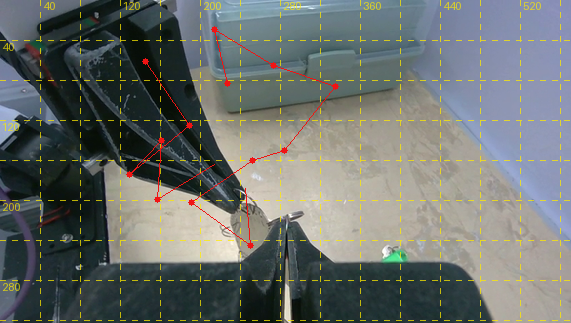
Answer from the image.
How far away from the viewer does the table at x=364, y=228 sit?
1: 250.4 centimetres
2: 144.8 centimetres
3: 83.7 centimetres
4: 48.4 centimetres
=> 4: 48.4 centimetres
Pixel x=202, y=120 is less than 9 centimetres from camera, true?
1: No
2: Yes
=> 1: No
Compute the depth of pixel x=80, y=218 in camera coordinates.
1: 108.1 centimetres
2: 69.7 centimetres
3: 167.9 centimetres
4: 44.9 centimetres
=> 4: 44.9 centimetres
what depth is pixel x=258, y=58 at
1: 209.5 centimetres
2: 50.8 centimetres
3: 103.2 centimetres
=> 2: 50.8 centimetres
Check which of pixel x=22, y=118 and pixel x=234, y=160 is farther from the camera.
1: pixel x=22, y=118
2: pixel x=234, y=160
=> 2: pixel x=234, y=160
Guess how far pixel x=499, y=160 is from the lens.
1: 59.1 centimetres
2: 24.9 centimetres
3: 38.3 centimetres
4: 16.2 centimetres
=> 1: 59.1 centimetres
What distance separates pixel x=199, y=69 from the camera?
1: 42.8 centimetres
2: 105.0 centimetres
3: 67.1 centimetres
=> 3: 67.1 centimetres
